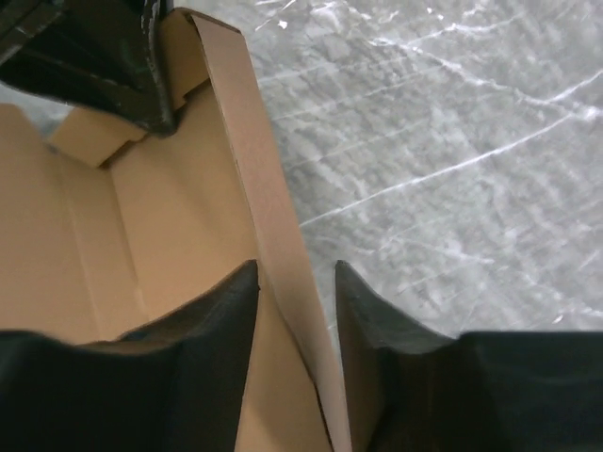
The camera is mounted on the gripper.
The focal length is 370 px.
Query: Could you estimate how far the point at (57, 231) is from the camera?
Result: 20.1 cm from the camera.
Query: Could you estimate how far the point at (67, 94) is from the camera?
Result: 15.6 cm from the camera.
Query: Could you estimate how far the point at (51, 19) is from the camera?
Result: 11.6 cm from the camera.
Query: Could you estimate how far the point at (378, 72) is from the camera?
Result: 28.2 cm from the camera.
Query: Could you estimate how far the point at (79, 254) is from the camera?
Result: 20.6 cm from the camera.
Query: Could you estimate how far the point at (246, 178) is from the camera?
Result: 13.7 cm from the camera.
